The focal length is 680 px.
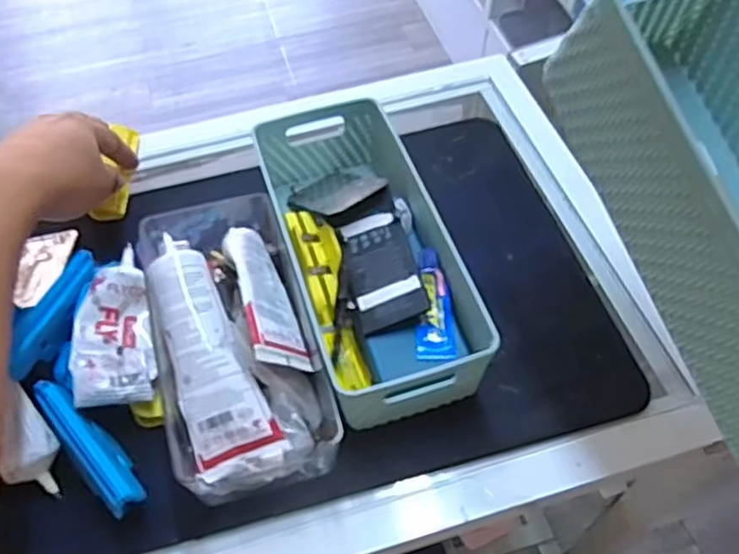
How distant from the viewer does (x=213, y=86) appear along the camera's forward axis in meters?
2.19

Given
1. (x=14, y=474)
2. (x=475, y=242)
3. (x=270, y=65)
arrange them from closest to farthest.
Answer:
(x=14, y=474) → (x=475, y=242) → (x=270, y=65)

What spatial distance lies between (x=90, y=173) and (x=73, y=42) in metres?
2.18

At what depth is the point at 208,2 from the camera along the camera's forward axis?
7.905ft

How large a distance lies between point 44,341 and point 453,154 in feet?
1.15

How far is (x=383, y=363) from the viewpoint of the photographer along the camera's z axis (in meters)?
0.43

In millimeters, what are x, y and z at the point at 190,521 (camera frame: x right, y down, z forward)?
(-109, 148, 409)

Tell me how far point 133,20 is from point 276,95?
0.63 metres

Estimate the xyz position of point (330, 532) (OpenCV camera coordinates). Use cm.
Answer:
(-2.4, 15.6, 41.5)

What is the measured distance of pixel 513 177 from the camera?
22.41 inches

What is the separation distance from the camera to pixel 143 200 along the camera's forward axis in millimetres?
568

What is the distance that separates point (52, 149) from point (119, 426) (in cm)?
18.1

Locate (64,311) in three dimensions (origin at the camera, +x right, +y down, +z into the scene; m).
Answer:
(-0.202, 0.023, 0.446)

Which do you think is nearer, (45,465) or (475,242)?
(45,465)

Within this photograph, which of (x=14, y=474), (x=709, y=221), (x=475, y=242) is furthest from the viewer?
(x=475, y=242)

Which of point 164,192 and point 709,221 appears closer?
point 709,221

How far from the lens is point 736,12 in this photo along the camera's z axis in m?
0.34

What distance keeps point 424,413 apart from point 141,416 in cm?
18.3

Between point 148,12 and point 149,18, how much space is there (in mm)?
33

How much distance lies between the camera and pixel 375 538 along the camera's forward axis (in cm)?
41.3

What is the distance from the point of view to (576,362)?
0.47 meters

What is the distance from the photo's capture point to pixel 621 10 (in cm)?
28.4

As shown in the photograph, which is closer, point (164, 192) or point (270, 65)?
point (164, 192)
